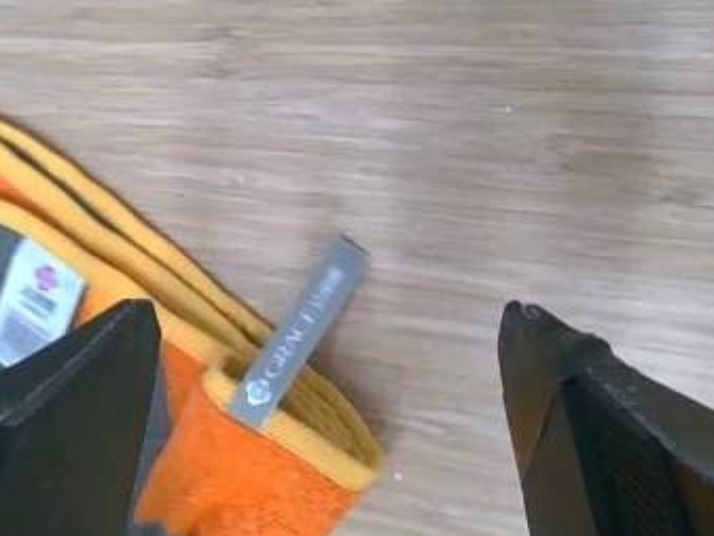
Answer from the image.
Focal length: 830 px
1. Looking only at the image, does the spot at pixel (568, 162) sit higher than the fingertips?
yes
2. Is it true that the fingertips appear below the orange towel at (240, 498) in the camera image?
no
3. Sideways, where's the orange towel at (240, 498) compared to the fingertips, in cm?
2.9 centimetres to the left
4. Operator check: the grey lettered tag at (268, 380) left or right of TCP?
left
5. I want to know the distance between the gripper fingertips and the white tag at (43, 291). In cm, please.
17.6 centimetres
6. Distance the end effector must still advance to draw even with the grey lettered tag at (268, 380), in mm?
40 millimetres
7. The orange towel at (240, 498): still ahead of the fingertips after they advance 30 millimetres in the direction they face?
no
